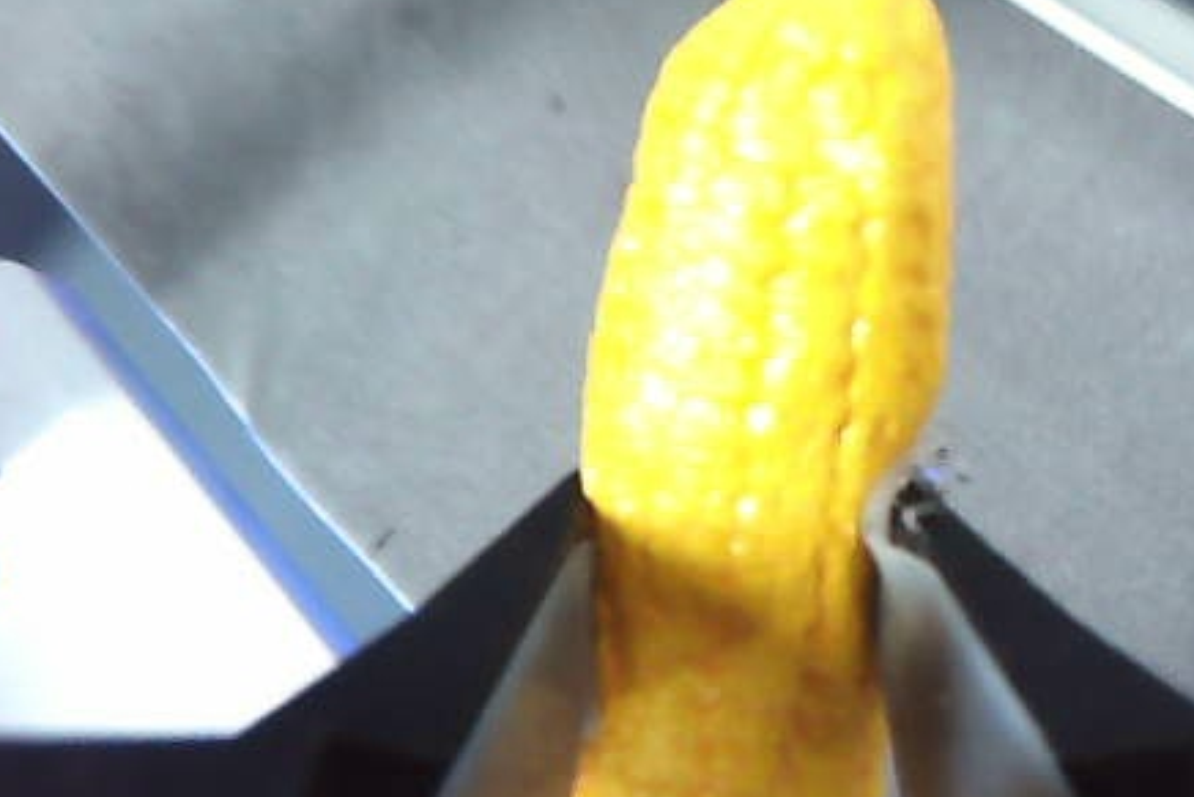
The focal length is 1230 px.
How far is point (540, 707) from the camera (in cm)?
10.1
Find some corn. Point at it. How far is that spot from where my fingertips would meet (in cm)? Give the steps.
Where the fingertips would meet: at (740, 505), depth ≈ 13.4 cm
Corn: at (765, 360), depth ≈ 11.0 cm
Forward = object depth − fingertip depth = 11.0 − 13.4 = -2.4 cm
Right of the fingertips ≈ 0.2 cm
Down from the fingertips ≈ -1.8 cm
Distance = √(forward² + right² + down²) = √((-2.4)² + 0.2² + (-1.8)²) = 3.0 cm
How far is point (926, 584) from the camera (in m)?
0.11
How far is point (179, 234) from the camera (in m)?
0.46
